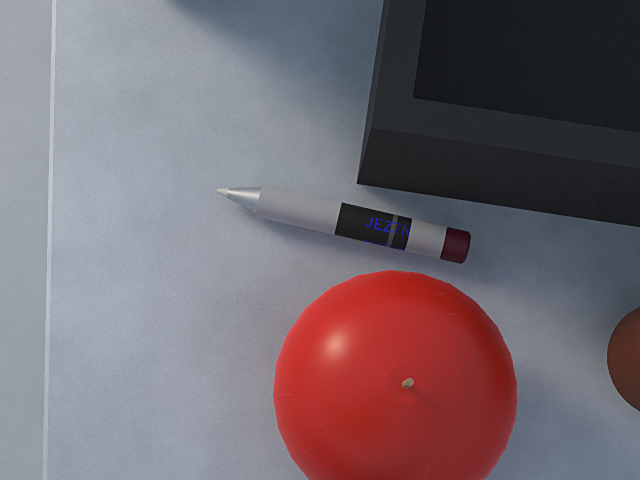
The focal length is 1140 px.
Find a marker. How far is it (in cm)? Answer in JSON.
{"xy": [353, 222], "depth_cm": 42.0}
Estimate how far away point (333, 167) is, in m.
0.437
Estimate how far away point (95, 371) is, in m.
0.419
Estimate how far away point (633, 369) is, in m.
0.395
